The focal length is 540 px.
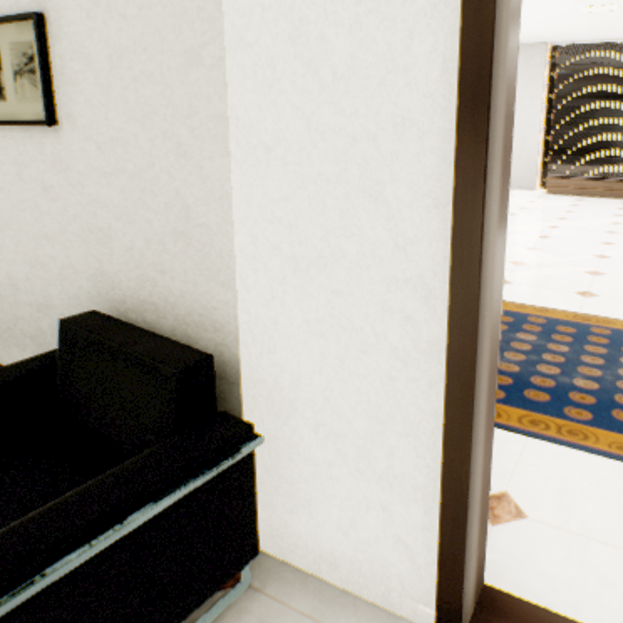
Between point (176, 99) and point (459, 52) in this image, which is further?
point (176, 99)

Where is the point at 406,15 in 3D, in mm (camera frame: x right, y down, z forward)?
(228, -711, 1189)

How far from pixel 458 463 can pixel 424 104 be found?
0.94 metres

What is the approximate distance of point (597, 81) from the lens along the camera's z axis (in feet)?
181

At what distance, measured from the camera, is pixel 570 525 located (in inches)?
81.1

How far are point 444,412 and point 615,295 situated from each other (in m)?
3.79

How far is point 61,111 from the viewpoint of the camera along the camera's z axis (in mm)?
1988

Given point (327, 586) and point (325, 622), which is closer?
point (325, 622)

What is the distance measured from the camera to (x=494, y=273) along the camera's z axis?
4.56 ft

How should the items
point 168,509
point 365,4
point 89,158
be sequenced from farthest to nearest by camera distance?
point 89,158 → point 168,509 → point 365,4

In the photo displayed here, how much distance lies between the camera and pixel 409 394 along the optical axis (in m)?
1.52

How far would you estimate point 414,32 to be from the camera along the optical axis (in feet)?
3.91

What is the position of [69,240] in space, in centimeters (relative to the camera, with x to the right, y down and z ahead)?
(-94, -29, 218)

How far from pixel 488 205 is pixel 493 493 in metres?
1.45

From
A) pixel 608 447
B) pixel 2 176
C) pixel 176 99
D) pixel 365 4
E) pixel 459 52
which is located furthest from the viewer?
pixel 608 447

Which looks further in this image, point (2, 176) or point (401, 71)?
point (2, 176)

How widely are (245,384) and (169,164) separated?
77 centimetres

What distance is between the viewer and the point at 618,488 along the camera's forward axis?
223 cm

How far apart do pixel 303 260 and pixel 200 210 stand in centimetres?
42

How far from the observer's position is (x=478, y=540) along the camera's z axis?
1679 millimetres

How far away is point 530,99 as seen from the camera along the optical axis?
10305 millimetres

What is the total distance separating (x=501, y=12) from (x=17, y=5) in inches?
70.6

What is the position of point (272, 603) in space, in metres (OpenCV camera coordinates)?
(-0.11, 0.90, 1.84)
